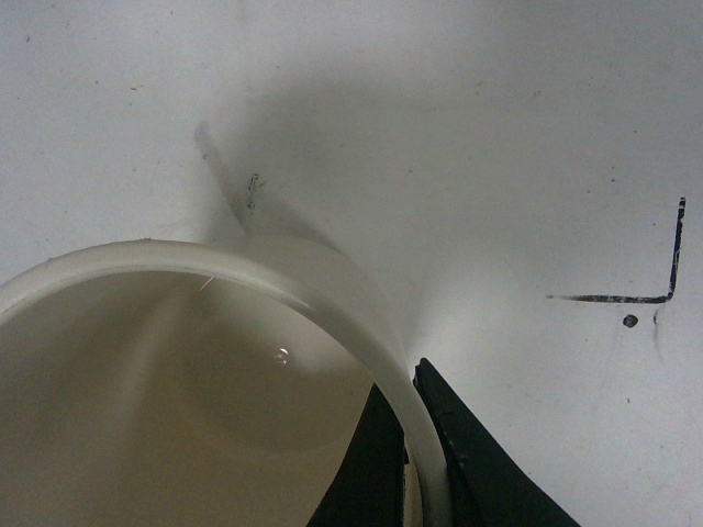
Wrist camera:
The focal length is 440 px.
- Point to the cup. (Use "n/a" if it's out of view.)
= (165, 384)
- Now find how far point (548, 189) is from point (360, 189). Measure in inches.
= 2.5
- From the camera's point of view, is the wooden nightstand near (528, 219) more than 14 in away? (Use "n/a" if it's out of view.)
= n/a
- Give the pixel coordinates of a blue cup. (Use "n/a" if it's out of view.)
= n/a
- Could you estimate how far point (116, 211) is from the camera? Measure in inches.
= 6.3
